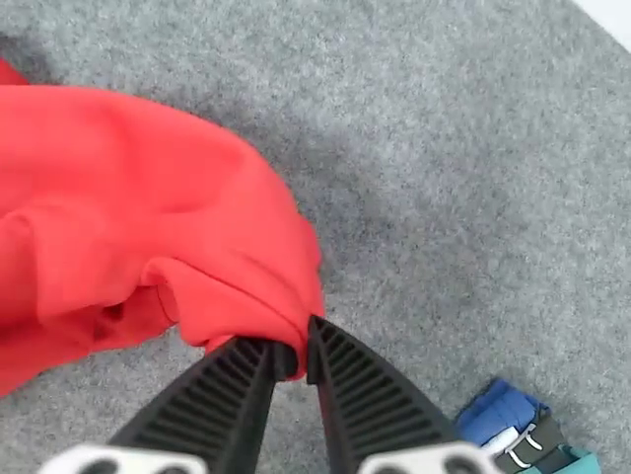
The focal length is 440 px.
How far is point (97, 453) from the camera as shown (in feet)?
0.233

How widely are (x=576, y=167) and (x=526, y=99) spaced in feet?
0.195

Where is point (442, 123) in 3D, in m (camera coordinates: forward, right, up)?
(0.273, 0.072, 0.069)

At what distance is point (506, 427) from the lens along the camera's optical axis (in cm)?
26.2

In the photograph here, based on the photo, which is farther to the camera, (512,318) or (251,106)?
(512,318)

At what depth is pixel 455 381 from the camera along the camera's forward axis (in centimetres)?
28.5

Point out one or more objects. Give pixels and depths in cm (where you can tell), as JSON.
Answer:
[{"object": "grey felt table cover", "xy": [464, 149], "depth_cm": 27.8}, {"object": "blue garment", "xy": [498, 415], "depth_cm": 26.1}, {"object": "red shirt", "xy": [128, 197]}]

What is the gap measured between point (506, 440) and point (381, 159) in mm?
180

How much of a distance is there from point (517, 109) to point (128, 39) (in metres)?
0.232

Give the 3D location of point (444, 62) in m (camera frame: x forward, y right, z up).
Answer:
(0.272, 0.072, 0.106)

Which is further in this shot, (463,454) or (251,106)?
(251,106)

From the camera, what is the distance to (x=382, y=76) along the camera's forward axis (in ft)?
0.856

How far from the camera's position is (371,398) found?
9.4 cm

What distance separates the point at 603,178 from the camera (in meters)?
0.312

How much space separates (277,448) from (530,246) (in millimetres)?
204

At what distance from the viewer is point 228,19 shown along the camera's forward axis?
9.25 inches

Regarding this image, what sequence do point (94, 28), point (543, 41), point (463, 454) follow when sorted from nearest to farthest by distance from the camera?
point (463, 454)
point (94, 28)
point (543, 41)

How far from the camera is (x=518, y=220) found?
0.960ft
